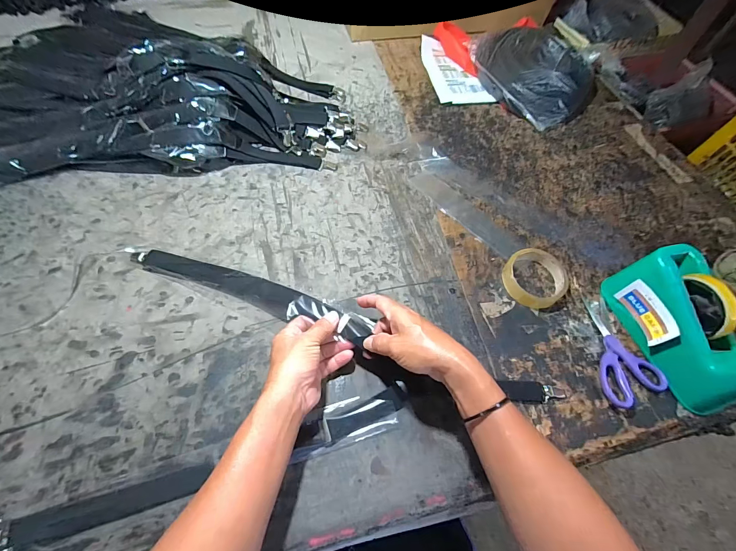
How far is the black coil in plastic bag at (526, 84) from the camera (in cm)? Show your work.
Endpoints: (486, 35), (574, 118)
Real span: about 27.5 cm
Apparent span = sqrt((574 - 486)^2 + (118 - 35)^2) = 121 px
Focal length: about 340 px
Depth = focal length * real span / apparent span = 340 * 27.5 / 121 = 77.3 cm
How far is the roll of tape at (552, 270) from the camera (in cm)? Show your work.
Endpoints: (501, 279), (569, 279)
Real span: about 10.5 cm
Apparent span = 569 - 501 = 68 px
Depth = focal length * real span / apparent span = 340 * 10.5 / 68 = 52.5 cm
